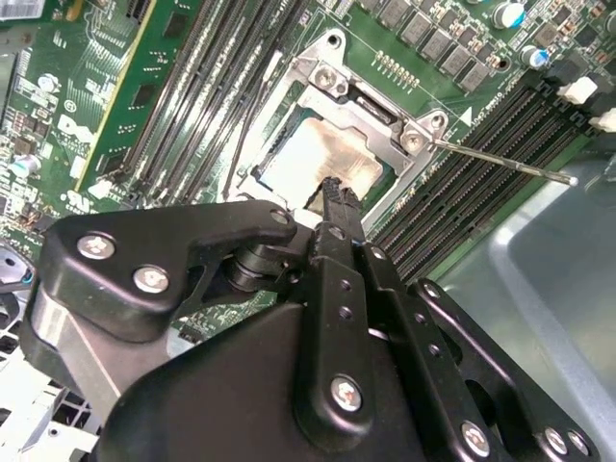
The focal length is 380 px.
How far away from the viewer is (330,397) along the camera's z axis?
0.197 feet

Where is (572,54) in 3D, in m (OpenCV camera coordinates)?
(0.103, -0.068, 0.147)

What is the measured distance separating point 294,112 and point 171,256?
0.105 m

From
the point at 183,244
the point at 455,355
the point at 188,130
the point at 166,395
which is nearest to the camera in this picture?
the point at 166,395

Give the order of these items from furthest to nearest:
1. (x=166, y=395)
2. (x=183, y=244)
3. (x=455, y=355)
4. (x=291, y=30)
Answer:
(x=291, y=30) → (x=455, y=355) → (x=183, y=244) → (x=166, y=395)

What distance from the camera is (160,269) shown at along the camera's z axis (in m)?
0.072

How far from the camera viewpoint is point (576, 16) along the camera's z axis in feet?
0.472

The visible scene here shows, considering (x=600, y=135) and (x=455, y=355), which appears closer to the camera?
(x=455, y=355)

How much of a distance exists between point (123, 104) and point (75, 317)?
10.1 centimetres

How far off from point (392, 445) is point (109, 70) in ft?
0.567

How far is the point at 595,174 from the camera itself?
0.539ft

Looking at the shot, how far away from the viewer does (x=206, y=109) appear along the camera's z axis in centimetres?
16.6

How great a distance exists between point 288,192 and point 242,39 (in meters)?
0.067

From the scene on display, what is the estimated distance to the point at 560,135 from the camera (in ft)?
0.539

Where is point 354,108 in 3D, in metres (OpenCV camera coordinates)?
(0.020, -0.051, 0.160)

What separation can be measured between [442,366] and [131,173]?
0.160 meters

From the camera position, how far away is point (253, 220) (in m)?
0.104

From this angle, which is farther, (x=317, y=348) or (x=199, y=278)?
(x=199, y=278)

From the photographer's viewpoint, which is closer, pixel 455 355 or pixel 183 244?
pixel 183 244

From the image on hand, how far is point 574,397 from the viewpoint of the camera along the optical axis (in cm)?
12.5

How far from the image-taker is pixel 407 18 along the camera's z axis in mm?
145

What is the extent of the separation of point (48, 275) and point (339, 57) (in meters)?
0.130

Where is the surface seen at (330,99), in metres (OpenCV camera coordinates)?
(0.010, -0.054, 0.158)
